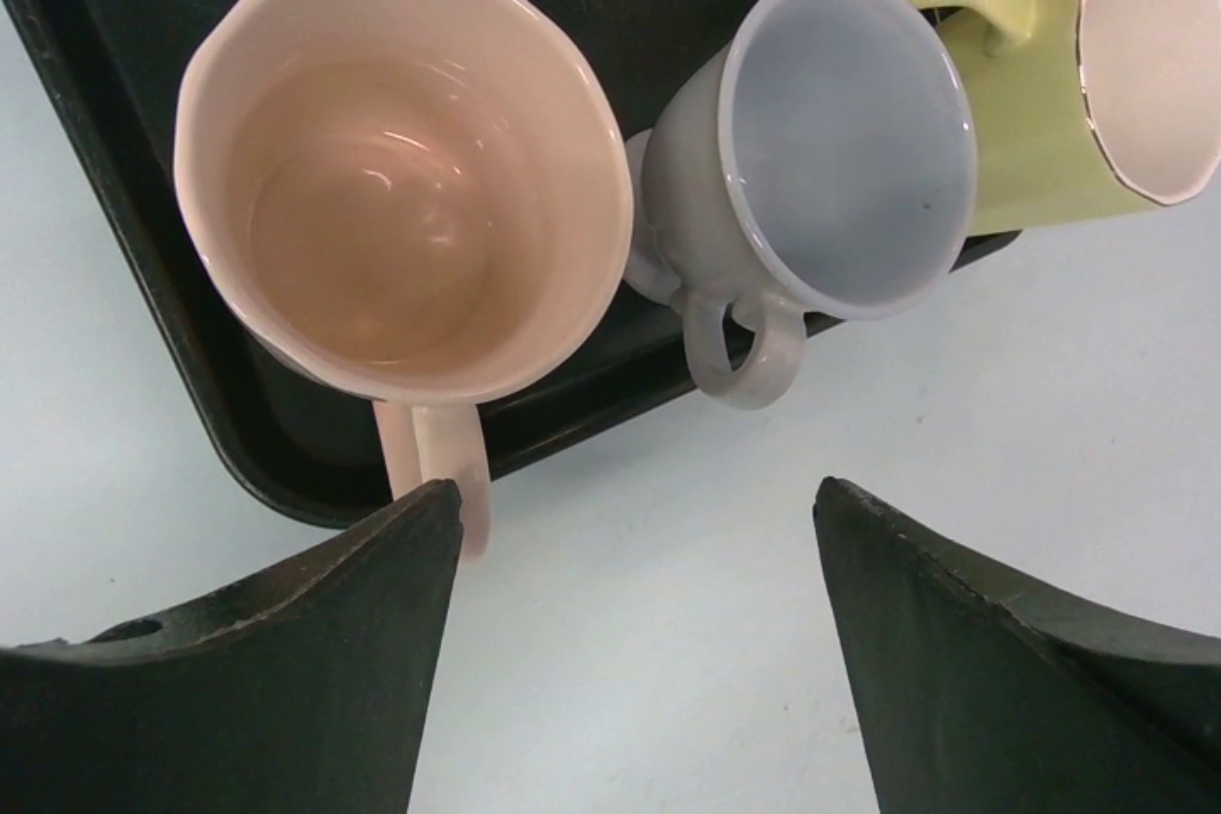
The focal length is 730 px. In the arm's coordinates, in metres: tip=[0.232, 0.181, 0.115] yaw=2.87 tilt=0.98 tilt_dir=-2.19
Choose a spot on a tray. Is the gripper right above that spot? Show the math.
Tray: pixel (112, 46)
Where the gripper would land: (520, 470)
Offset right in the image ≈ -0.105 m
Offset up in the image ≈ 0.113 m
Image right, in the arm's axes = (cos(yaw), sin(yaw)) = (cos(2.87), sin(2.87)) = (-0.963, 0.268)
Image up, in the arm's axes = (-sin(yaw), cos(yaw)) = (-0.268, -0.963)
Move = offset right × image right + offset up × image up = -0.105 × (-0.963, 0.268) + 0.113 × (-0.268, -0.963) = (0.071, -0.137) m
Goal = tip + move = (0.232, 0.181) + (0.071, -0.137) = (0.303, 0.044) m
Length of the move = √(0.071² + (-0.137)²) = 0.154 m
Lined up (within 0.02 m)? 0.154 ≥ 0.02, so no
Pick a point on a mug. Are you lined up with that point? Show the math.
Mug: pixel (402, 170)
Where the gripper would land: (520, 470)
Offset right in the image ≈ -0.032 m
Offset up in the image ≈ 0.091 m
Image right, in the arm's axes = (cos(yaw), sin(yaw)) = (cos(2.87), sin(2.87)) = (-0.963, 0.268)
Image up, in the arm's axes = (-sin(yaw), cos(yaw)) = (-0.268, -0.963)
Move = offset right × image right + offset up × image up = -0.032 × (-0.963, 0.268) + 0.091 × (-0.268, -0.963) = (0.006, -0.096) m
Goal = tip + move = (0.232, 0.181) + (0.006, -0.096) = (0.238, 0.085) m
Length of the move = √(0.006² + (-0.096)²) = 0.096 m
Lined up (within 0.02 m)? 0.096 ≥ 0.02, so no
